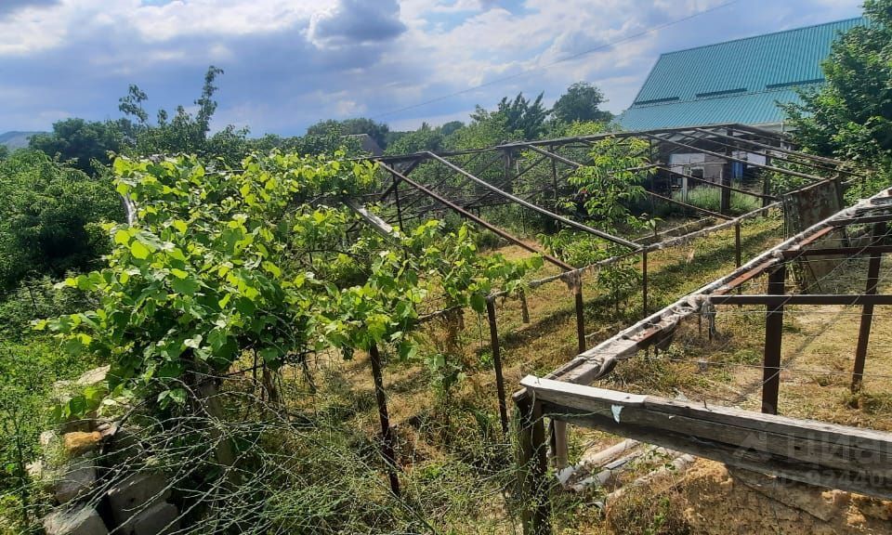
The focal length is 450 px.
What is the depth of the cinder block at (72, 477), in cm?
308.0
